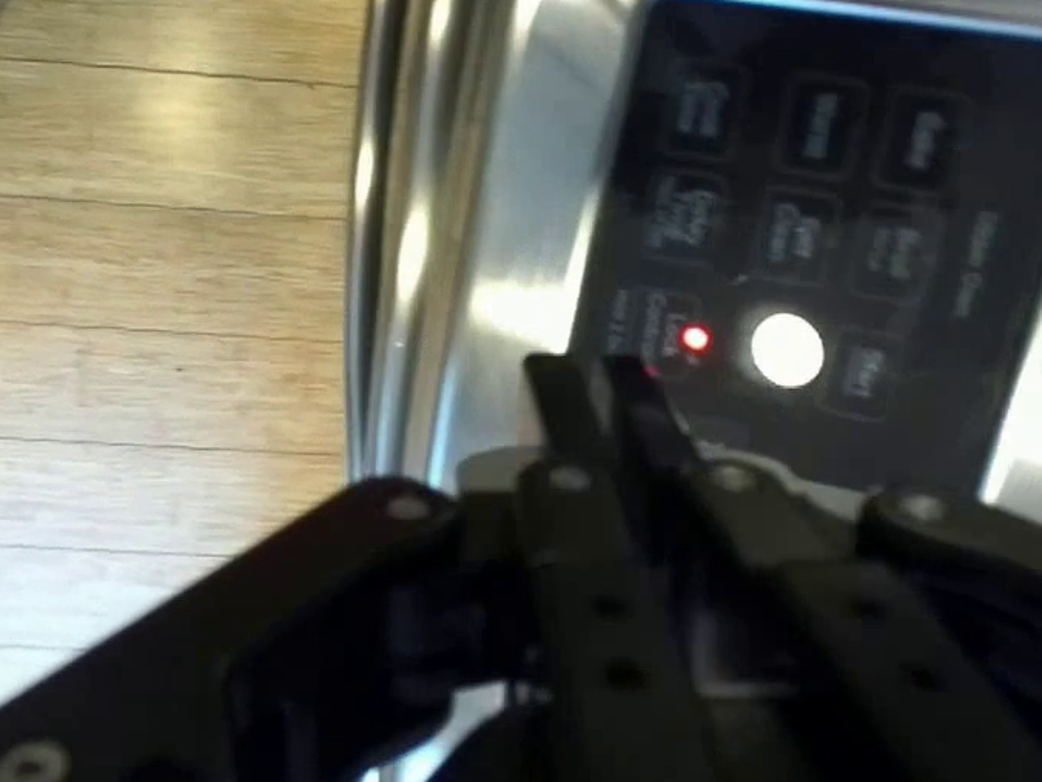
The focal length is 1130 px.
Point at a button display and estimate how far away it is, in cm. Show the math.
Location: (823, 99)
Edges: (815, 173), (831, 76)
Size in the image = √((831 − 815)² + (173 − 76)²) = 98 px
Physical size ≈ 2.0 cm
Depth = focal length × physical size ÷ size in the image = 1130 × 2.0 ÷ 98 = 23.1 cm
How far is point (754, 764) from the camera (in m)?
0.089
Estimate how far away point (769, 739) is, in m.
0.091
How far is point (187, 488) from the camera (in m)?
1.261
